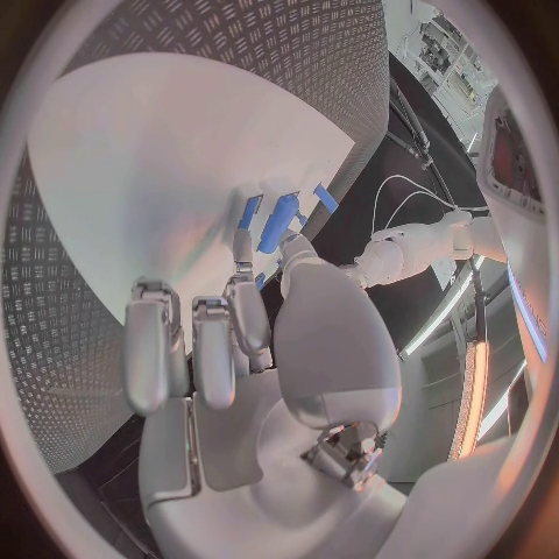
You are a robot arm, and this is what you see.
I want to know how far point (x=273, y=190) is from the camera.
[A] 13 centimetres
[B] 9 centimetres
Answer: [A] 13 centimetres
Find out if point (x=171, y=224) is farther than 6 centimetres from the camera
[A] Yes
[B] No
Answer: [A] Yes
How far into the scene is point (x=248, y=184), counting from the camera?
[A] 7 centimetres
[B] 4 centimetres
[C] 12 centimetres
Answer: [C] 12 centimetres
